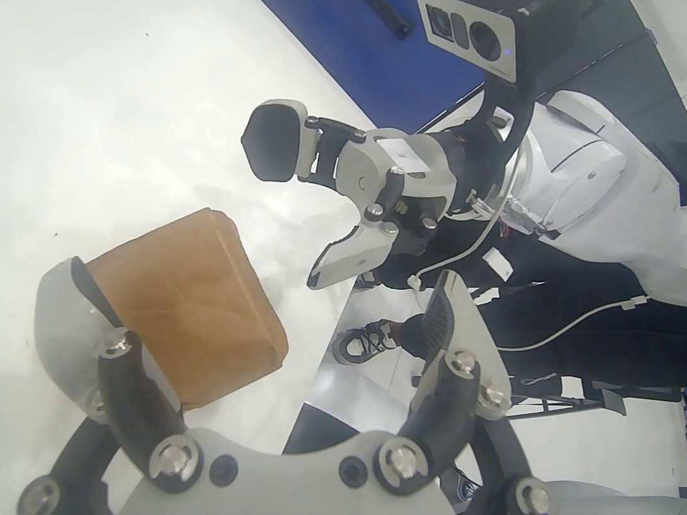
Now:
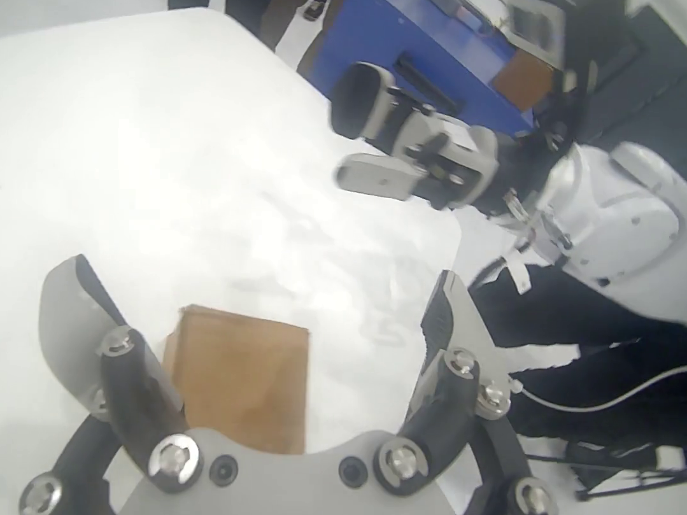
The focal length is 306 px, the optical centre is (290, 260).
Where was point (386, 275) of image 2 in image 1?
[318, 209]
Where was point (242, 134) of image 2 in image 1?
[152, 31]
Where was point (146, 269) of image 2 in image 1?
[11, 186]
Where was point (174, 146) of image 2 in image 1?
[59, 37]
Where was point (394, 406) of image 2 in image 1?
[317, 342]
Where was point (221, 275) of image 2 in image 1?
[117, 198]
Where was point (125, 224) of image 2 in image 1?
out of view
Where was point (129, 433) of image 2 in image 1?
on the gripper
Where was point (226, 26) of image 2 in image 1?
out of view
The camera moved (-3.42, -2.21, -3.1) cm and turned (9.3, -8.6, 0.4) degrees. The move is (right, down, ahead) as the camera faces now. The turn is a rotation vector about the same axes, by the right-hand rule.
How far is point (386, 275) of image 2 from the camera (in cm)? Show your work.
In image 1: (318, 209)
Lens distortion: small
With the camera's turn undone = (318, 209) rotated by (-9.3, 8.6, -0.4) degrees = (364, 258)
Disparity in x = 364 - 386 = -22 px
Pixels from centre = 364 - 290 = 74 px
Depth = (focal length * move right - pixels from centre * move ahead) / disparity = (306 * (-3.42) - 74 * (-3.1)) / (-22) = (-1046.52 - (-229.4)) / (-22) = -817.12 / (-22) = 37.1 cm
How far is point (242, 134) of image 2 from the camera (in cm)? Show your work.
In image 1: (152, 31)
Lens distortion: too large to triangulate
Depth ~ 39.6 cm
